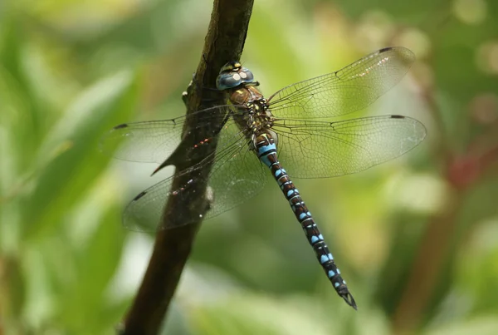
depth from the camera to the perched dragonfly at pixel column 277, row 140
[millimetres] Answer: ~224 millimetres
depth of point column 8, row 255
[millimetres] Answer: ~185 millimetres
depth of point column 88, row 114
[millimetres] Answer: ~179 millimetres
